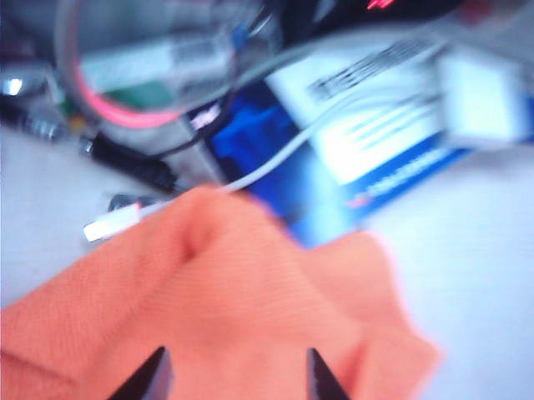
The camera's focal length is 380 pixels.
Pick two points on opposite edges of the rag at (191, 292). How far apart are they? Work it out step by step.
Real span ≈ 15.7 cm
Edges: (30, 292), (396, 292)
Apparent span = 396 − 30 = 366 px
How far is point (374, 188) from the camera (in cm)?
19.1
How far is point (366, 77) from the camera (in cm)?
20.8
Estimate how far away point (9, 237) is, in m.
0.180
